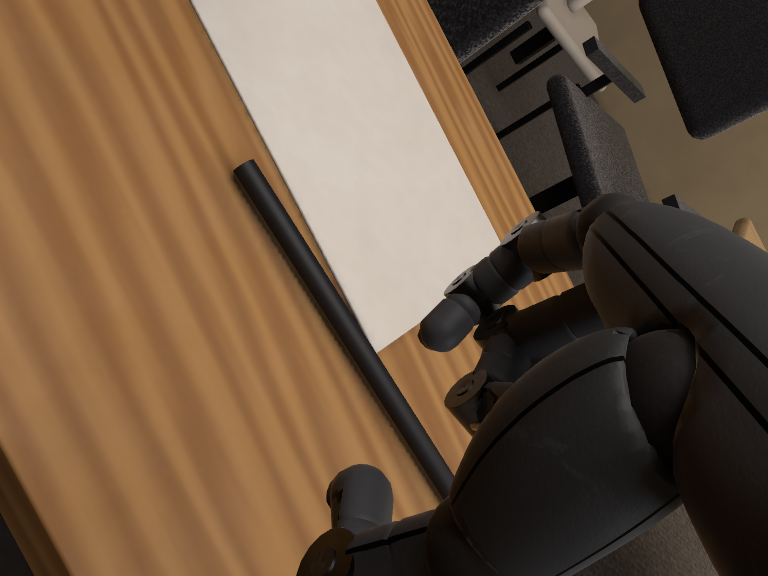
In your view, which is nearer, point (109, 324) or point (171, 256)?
point (109, 324)

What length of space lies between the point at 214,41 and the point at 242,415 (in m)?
0.26

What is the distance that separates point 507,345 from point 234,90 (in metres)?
0.34

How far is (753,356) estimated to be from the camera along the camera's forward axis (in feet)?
0.22

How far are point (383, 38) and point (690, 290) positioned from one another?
1.873 ft

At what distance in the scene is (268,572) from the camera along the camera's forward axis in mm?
308

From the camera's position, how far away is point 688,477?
67mm

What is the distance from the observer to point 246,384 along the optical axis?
339 millimetres

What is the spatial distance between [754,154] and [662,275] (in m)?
4.48

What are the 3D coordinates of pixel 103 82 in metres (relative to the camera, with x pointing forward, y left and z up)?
(0.343, 0.158, 0.116)

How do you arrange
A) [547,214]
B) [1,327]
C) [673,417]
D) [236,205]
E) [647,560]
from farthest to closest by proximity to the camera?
[547,214]
[647,560]
[236,205]
[1,327]
[673,417]

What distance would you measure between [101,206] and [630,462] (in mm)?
305

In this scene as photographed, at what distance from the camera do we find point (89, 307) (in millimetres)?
291

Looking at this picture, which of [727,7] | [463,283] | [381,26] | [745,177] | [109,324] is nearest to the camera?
[463,283]

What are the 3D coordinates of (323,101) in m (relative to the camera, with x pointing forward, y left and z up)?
(0.484, 0.048, 0.148)

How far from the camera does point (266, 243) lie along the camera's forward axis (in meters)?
0.39

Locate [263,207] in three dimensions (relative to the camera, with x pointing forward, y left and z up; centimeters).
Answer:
(38.4, 7.6, 5.1)

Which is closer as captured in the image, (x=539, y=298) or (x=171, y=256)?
(x=171, y=256)

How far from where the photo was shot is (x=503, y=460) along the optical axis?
8.3 cm

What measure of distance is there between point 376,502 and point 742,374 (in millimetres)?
74

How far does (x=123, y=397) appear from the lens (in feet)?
0.94

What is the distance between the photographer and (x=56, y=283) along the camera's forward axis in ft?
0.93

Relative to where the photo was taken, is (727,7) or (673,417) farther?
(727,7)
